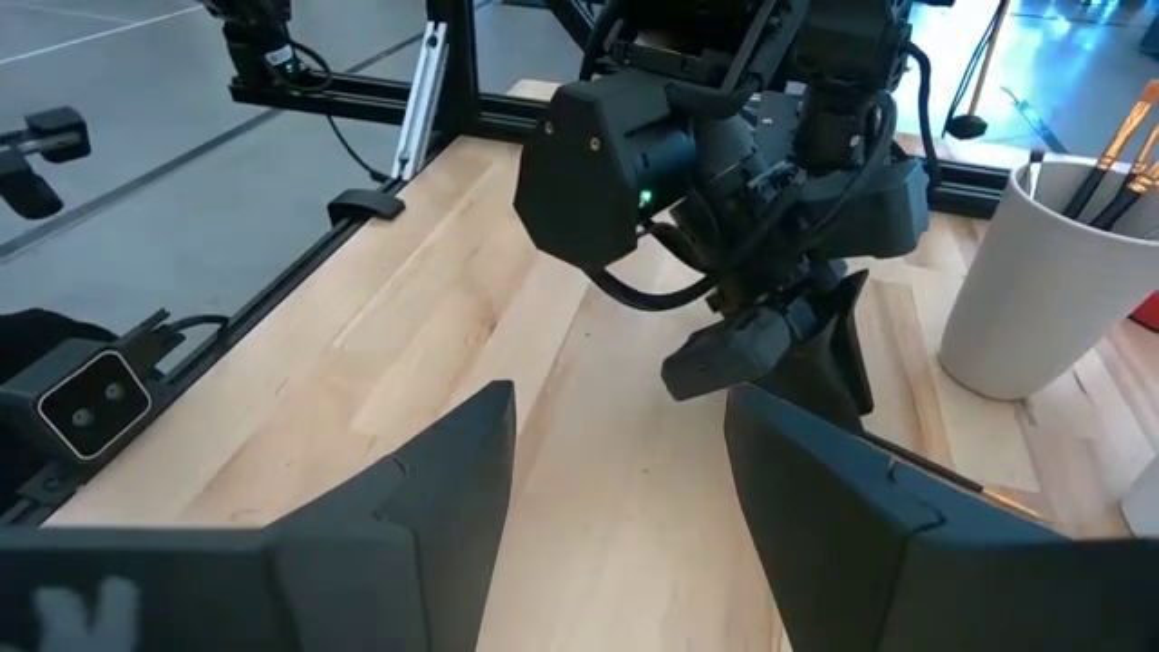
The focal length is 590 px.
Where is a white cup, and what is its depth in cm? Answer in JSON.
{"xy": [1060, 279], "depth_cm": 29.1}
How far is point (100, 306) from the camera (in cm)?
158.5
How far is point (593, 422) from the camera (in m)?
0.33
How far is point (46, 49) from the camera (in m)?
3.06
